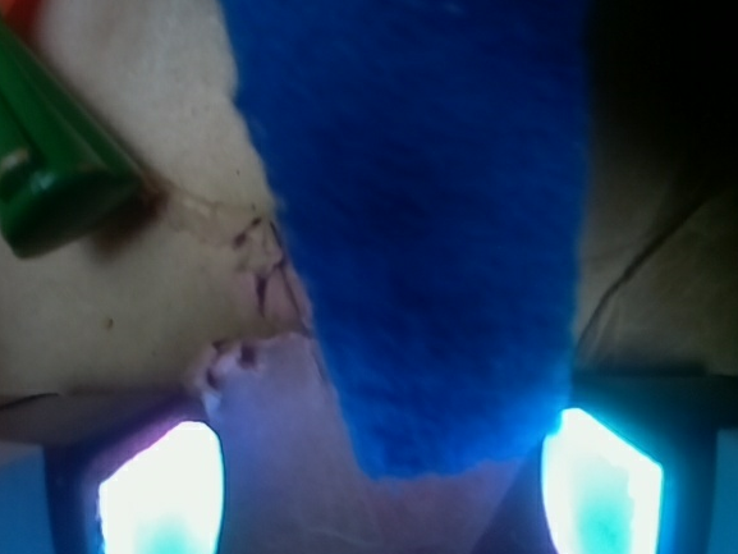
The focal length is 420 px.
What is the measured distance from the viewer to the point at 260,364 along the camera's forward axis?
0.068 m

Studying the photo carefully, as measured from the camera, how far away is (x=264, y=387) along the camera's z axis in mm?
69

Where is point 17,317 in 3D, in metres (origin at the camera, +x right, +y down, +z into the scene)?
(-0.057, 0.007, 0.064)

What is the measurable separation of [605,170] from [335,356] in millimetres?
51

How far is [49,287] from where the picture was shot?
6.4 cm

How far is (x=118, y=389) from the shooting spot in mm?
67

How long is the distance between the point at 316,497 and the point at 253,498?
0.011 m

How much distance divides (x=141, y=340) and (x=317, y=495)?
4.0 centimetres

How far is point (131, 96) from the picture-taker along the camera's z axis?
0.060 m

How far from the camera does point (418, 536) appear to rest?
7.5 cm

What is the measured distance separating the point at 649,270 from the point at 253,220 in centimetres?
6.4

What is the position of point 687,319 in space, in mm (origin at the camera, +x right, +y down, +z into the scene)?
(54, 7, 68)

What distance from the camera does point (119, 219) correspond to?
63 millimetres

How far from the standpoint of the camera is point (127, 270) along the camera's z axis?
0.211 ft

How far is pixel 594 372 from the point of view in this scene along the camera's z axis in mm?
69

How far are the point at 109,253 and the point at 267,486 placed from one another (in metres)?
0.047

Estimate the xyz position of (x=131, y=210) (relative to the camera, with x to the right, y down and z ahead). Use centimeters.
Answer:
(-3.6, -1.0, 6.3)

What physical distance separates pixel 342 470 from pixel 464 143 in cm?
5.6
